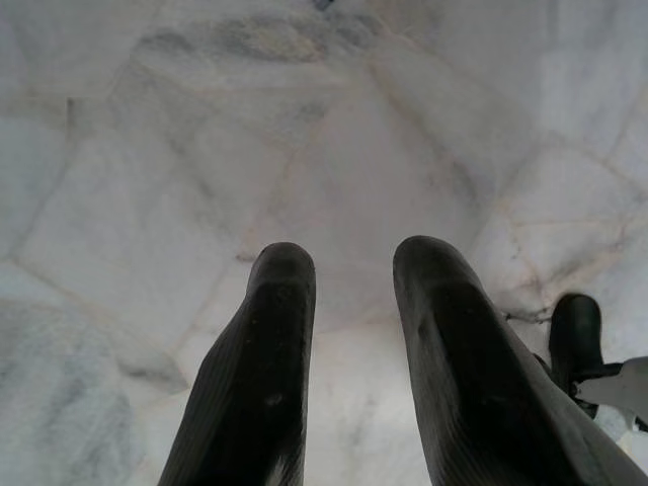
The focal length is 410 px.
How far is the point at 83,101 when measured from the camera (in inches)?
27.00

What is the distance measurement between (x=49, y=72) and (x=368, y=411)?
2.573 ft

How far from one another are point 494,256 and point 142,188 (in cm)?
57.9

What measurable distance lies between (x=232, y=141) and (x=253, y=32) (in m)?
0.181

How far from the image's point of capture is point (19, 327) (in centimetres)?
67.3

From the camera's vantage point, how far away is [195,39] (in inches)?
26.49

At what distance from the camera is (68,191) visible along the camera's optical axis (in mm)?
677

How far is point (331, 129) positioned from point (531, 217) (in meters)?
0.347

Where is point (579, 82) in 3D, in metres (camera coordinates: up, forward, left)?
(0.256, 0.655, -0.401)

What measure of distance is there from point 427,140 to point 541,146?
0.592ft

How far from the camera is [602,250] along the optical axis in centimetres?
64.8

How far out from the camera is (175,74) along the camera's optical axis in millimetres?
674

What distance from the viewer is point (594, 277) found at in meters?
0.647

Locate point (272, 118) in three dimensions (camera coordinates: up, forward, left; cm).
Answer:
(20.0, 66.6, 9.0)

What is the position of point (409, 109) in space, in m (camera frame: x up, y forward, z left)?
(0.213, 0.660, -0.130)

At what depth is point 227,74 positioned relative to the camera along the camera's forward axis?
66.9 centimetres

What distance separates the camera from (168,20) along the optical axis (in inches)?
26.68

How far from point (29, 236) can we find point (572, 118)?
903 mm
